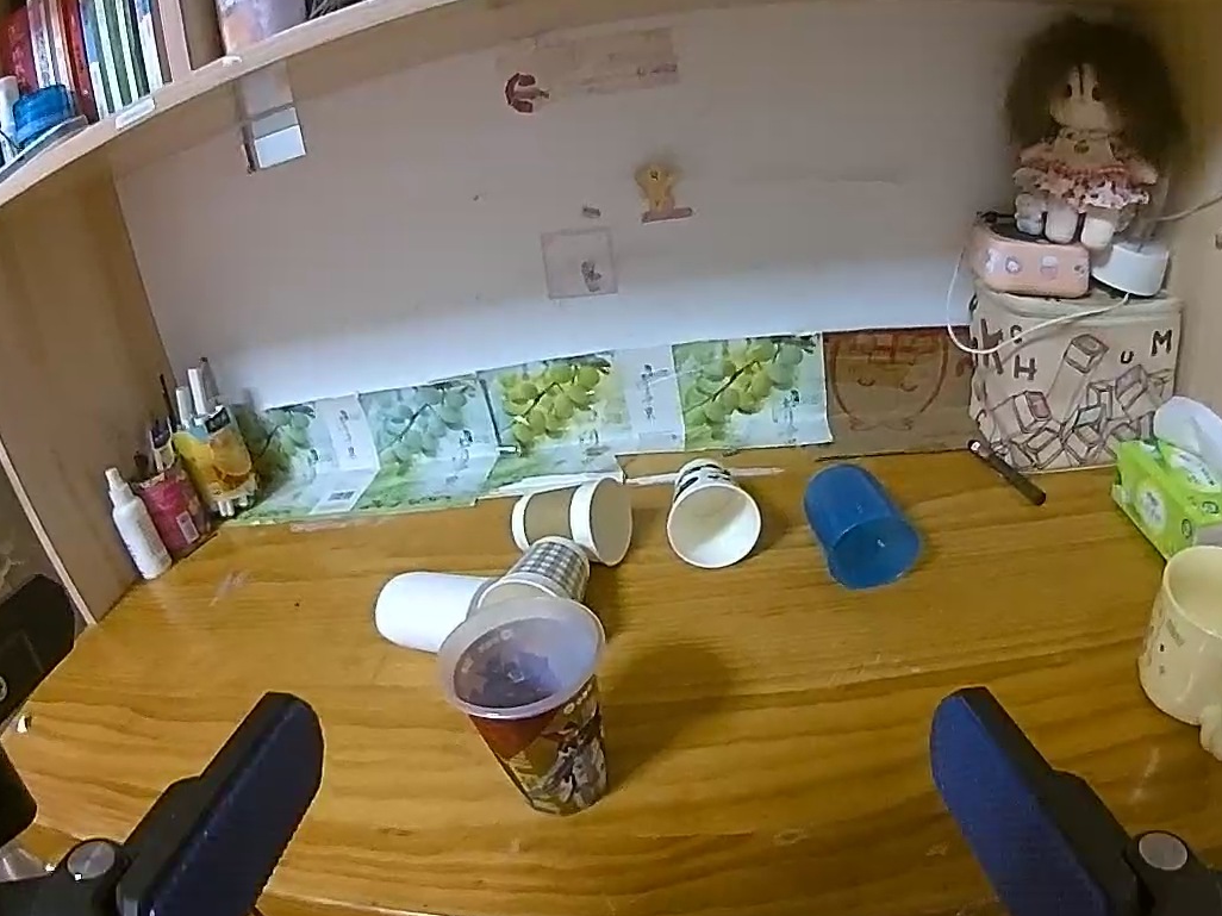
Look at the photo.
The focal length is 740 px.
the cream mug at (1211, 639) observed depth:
12 in
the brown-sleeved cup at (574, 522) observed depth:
23 in
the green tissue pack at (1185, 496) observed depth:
17 in
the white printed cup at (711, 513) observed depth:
23 in
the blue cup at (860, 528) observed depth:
20 in
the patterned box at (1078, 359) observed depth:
22 in
